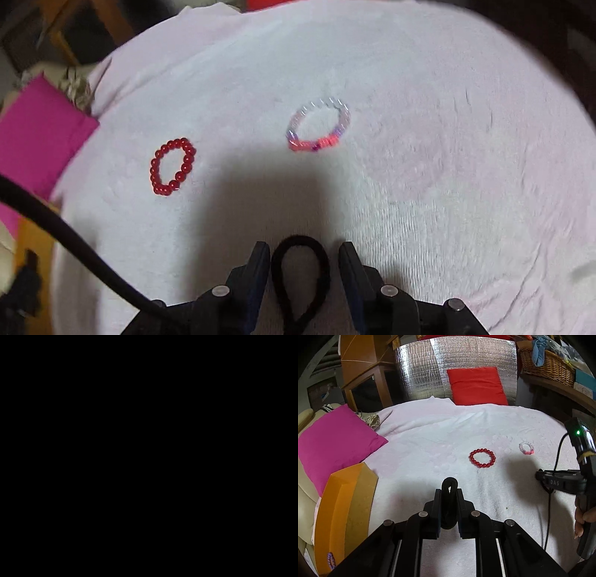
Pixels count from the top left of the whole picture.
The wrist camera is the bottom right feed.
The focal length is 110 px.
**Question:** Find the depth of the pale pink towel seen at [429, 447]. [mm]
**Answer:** 336 millimeters

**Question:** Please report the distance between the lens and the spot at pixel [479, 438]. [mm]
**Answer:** 329 millimeters

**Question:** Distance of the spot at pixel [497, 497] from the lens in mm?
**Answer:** 193 millimeters

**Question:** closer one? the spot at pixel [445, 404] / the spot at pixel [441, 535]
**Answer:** the spot at pixel [441, 535]

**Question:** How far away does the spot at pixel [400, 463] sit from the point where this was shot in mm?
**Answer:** 303 millimeters

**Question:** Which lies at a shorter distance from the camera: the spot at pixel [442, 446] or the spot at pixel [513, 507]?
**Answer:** the spot at pixel [513, 507]

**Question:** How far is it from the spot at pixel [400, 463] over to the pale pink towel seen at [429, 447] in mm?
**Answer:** 97 millimeters

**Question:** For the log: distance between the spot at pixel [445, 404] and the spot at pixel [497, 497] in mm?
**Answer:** 505 millimeters

